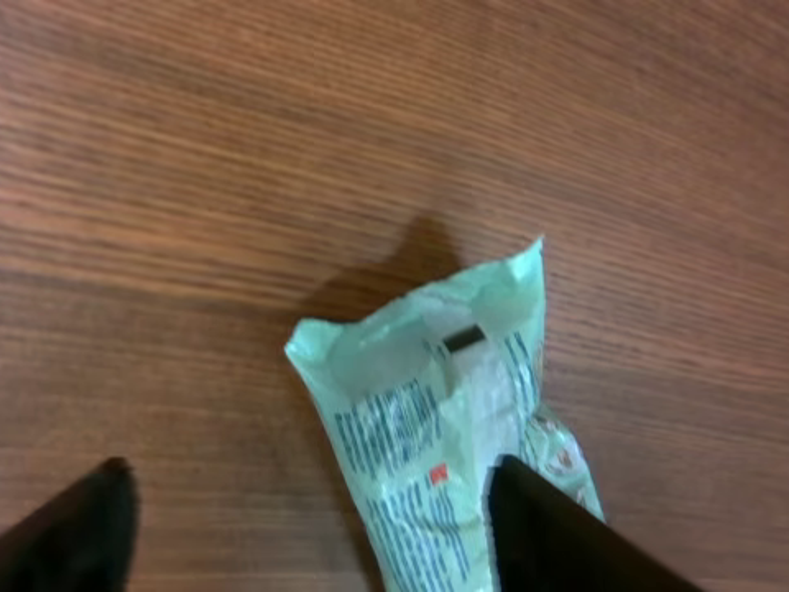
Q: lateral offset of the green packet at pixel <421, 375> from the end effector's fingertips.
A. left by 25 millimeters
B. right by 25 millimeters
B

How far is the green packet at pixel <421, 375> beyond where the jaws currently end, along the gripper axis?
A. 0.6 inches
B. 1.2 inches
B

